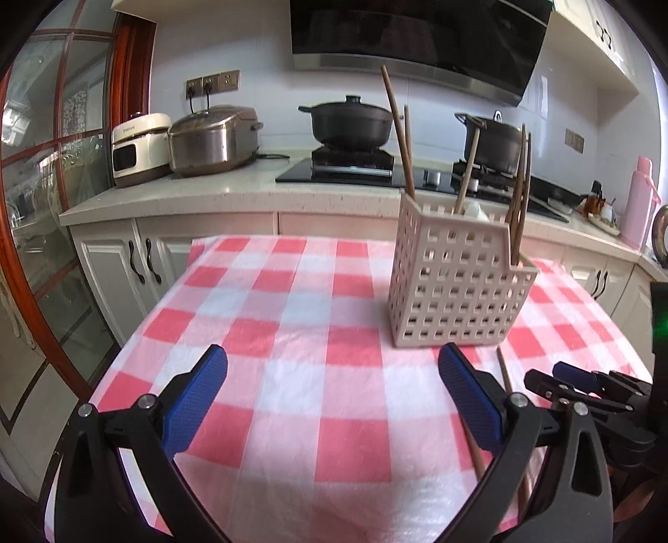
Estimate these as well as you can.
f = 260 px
larger camera distance the checked tablecloth near x=292, y=317 or the spot at pixel x=196, y=460: checked tablecloth near x=292, y=317
the spot at pixel x=329, y=187 z distance from camera (centimetres): 47.4
range to the stove near x=355, y=167 (centimetres): 62.5
estimated depth of the spot at pixel x=340, y=451 (centimetres): 16.4
the spot at pixel x=249, y=412 range from camera (centimetres): 18.9
